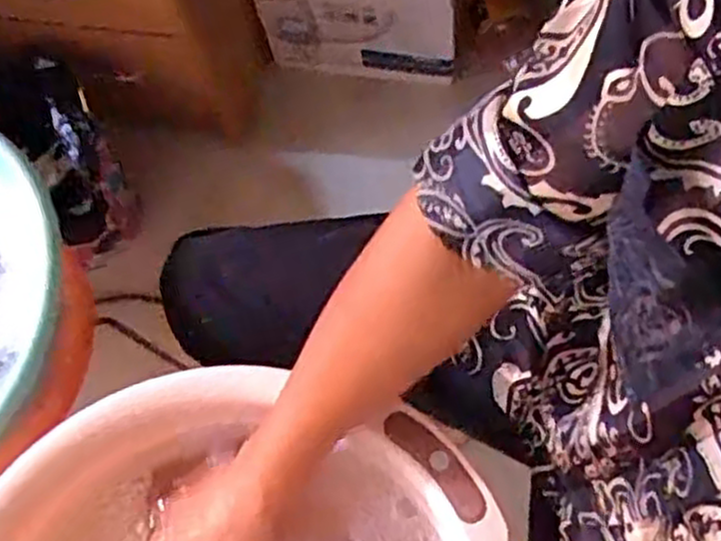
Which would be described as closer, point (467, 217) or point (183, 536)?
point (467, 217)

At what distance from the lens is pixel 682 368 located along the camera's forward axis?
0.293 metres

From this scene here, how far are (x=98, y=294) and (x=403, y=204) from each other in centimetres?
80.6

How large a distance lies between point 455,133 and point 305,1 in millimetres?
861

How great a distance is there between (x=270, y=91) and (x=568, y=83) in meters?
1.000

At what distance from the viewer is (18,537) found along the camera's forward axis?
0.537 m

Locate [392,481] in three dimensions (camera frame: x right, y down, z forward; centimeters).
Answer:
(2.3, 14.1, 53.9)

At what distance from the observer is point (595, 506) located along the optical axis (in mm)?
435

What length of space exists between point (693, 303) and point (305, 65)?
42.13 inches

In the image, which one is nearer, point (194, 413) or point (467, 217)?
point (467, 217)

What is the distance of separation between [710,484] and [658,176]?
0.128m

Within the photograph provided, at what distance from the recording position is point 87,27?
1016 mm

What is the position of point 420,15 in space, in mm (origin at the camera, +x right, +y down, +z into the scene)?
(92, -387, 1178)

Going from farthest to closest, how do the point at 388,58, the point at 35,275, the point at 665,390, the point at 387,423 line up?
the point at 388,58 → the point at 35,275 → the point at 387,423 → the point at 665,390

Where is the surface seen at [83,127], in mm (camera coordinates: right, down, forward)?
(-352, -184, 1020)

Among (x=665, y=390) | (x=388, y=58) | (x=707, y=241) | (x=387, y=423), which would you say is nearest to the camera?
(x=707, y=241)

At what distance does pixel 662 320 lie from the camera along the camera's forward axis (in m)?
0.296

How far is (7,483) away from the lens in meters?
0.529

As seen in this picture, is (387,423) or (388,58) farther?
(388,58)

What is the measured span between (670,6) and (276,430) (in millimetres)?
323

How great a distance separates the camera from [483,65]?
4.216ft

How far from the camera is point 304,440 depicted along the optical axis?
47.3cm

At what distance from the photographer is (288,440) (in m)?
0.473
